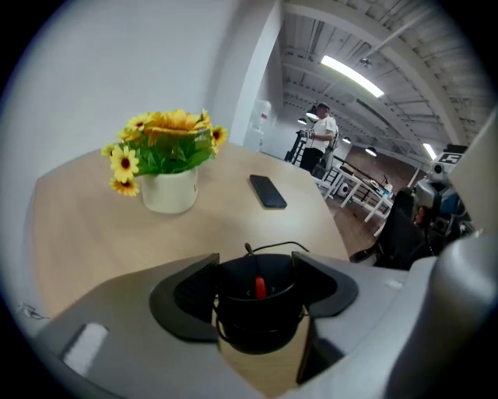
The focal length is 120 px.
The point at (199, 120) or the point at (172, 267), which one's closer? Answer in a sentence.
The point at (172, 267) is nearer the lens.
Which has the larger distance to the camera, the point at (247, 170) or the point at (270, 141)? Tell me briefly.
The point at (270, 141).
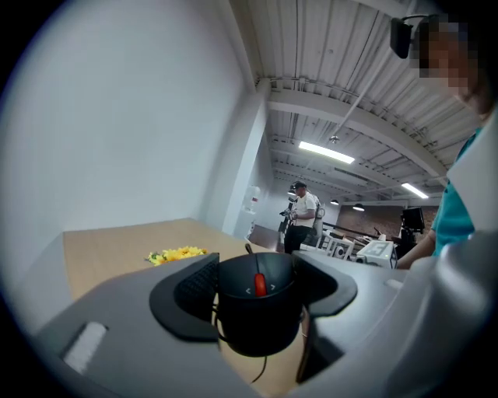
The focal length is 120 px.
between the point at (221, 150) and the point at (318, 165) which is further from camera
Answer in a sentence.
The point at (318, 165) sits farther back.
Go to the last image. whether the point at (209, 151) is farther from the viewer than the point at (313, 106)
No.
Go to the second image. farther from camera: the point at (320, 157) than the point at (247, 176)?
Yes.
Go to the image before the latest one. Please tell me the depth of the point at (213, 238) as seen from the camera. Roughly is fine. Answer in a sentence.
It's 18 cm away.
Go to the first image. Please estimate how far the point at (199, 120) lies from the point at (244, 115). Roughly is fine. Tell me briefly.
Looks like 126 cm.
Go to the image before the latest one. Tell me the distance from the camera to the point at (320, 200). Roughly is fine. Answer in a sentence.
It's about 43 cm away.
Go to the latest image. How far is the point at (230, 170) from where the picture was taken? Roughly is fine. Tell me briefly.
Roughly 136 cm from the viewpoint.
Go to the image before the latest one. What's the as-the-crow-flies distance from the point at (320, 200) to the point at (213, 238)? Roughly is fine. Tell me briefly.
Around 43 cm, point to point.
